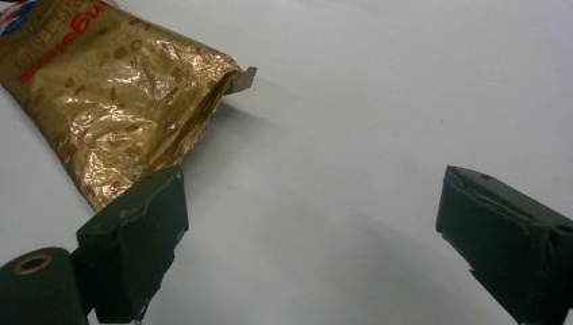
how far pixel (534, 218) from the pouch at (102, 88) Best guess: 16.5 cm.
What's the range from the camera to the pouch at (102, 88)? The depth is 13.8 cm.
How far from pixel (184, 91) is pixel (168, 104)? My estimate is 1.0 cm.
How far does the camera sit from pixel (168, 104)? Its depth is about 13.4 cm.
